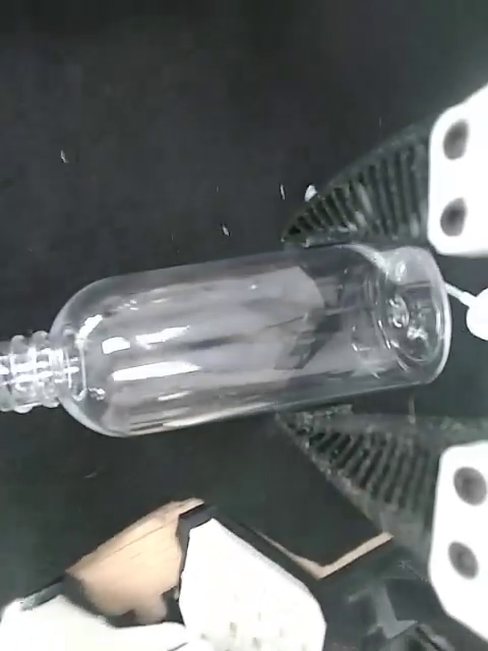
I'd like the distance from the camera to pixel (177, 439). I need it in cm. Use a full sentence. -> The z-distance from the camera to pixel (177, 439) is 16.6 cm.
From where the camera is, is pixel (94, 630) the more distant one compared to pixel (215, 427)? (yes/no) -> No
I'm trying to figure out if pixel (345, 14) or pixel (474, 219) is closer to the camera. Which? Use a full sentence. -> Measured from the camera, the closer of pixel (345, 14) and pixel (474, 219) is pixel (474, 219).
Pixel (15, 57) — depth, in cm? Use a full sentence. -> In camera coordinates, pixel (15, 57) has a depth of 14.7 cm.
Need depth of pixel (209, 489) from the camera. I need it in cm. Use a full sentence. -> The camera is separated from pixel (209, 489) by 17.0 cm.
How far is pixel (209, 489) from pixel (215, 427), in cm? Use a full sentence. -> As the crow flies, pixel (209, 489) to pixel (215, 427) is 2.3 cm.
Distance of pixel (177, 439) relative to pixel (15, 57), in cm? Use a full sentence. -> The estimated distance from pixel (177, 439) to pixel (15, 57) is 13.7 cm.
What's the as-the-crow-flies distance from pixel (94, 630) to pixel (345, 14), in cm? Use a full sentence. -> The actual distance between pixel (94, 630) and pixel (345, 14) is close to 23.2 cm.
